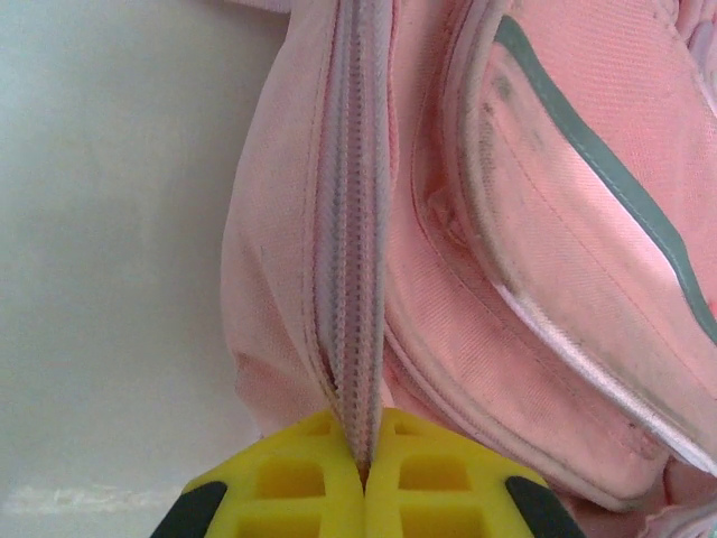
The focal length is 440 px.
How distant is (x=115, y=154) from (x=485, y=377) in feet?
0.463

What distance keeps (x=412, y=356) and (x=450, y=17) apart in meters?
0.085

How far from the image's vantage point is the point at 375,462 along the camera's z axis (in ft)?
0.225

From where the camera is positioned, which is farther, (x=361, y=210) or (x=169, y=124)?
(x=169, y=124)

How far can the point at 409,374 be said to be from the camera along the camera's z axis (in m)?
0.116

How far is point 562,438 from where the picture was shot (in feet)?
0.478

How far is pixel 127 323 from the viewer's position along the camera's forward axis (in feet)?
0.512

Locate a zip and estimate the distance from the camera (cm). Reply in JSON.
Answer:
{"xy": [353, 225], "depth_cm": 7.2}

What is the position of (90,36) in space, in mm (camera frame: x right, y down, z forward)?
(-88, -76, 143)

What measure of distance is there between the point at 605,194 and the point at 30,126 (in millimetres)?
181

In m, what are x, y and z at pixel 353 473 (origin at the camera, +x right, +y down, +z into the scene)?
(-0.001, 0.031, 0.065)

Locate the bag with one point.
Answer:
(538, 280)

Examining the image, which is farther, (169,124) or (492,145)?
(169,124)

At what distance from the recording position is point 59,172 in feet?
0.466

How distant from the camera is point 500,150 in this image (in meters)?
0.109

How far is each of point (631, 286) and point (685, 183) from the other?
0.070m

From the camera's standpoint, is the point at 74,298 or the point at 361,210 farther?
the point at 74,298

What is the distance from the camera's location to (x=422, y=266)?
0.385 feet

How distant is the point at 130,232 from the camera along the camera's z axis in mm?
154
